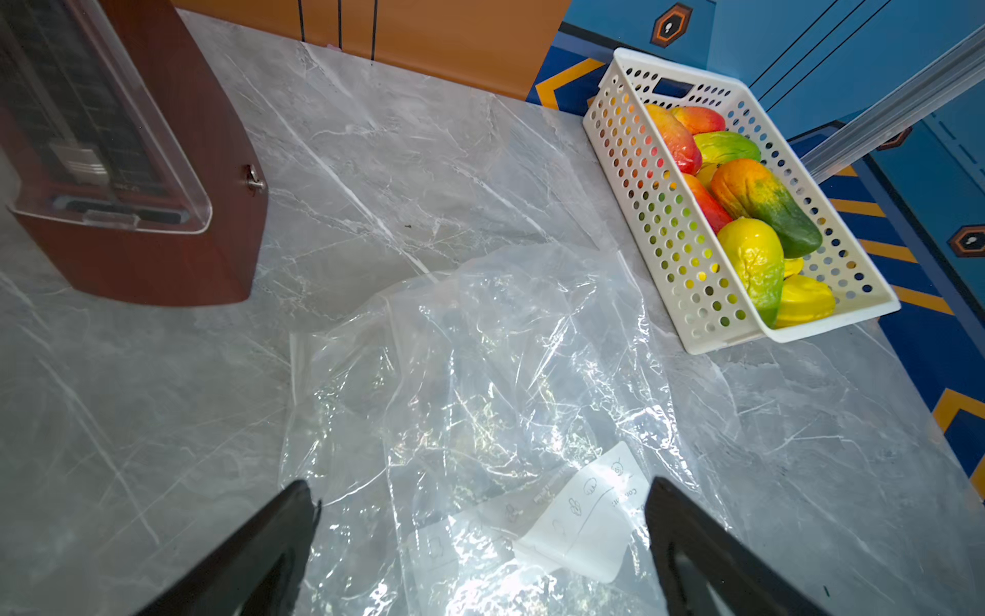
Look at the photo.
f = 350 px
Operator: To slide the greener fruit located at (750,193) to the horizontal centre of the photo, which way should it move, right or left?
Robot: Left
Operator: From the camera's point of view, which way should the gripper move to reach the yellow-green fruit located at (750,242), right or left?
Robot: Right
